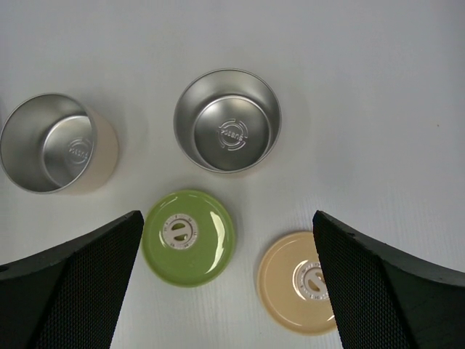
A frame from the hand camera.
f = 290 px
**Reading the image line by line, starting at the top like a page of text, which of the tan lid at pixel (293, 291) or the green lid at pixel (187, 238) comes later?
A. the green lid
B. the tan lid**
B

**If the picture were flipped upside down, would the tan lid at pixel (293, 291) be above the green lid at pixel (187, 238)?
A. yes
B. no**
A

**Name the side of the green lid at pixel (187, 238) where the tan lid at pixel (293, 291) isn't, right or left.
A. left
B. right**
A

**If a robot asked for the leftmost of the green lid at pixel (187, 238) and the tan lid at pixel (293, 291) picked the green lid at pixel (187, 238), did it make a mistake?
A. no
B. yes**
A

